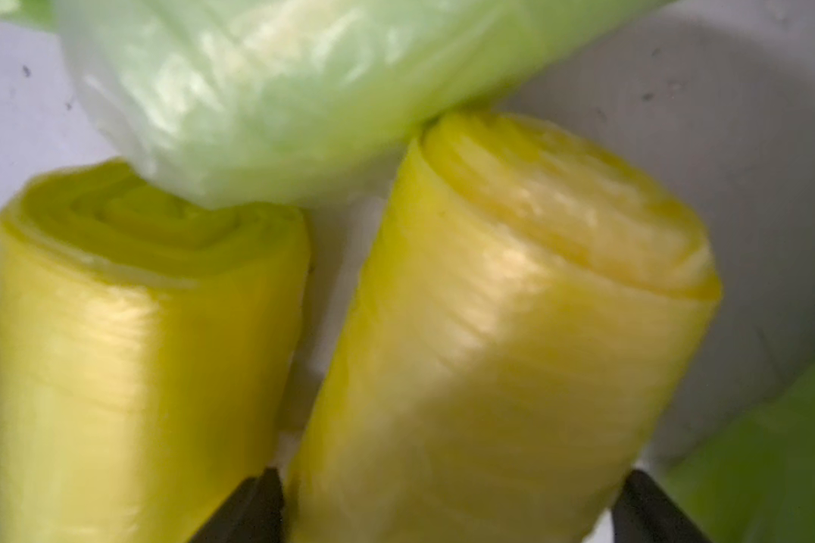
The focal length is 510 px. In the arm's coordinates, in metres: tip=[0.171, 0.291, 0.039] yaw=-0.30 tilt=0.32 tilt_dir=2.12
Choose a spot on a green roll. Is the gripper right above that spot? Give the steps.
Green roll: at (351, 3)
Going straight down, the gripper lands at: (443, 501)
Offset right in the image ≈ -0.005 m
Offset up in the image ≈ 0.079 m
Image right, in the arm's axes = (cos(yaw), sin(yaw)) = (cos(-0.30), sin(-0.30)) = (0.955, -0.296)
Image up, in the arm's axes = (-sin(yaw), cos(yaw)) = (0.296, 0.955)
Move = offset right × image right + offset up × image up = -0.005 × (0.955, -0.296) + 0.079 × (0.296, 0.955) = (0.019, 0.077) m
Target = tip + move = (0.171, 0.291) + (0.019, 0.077) = (0.190, 0.368) m
Length of the move = √(0.019² + 0.077²) = 0.079 m
Lined up (within 0.02 m)? 0.079 ≥ 0.02, so no
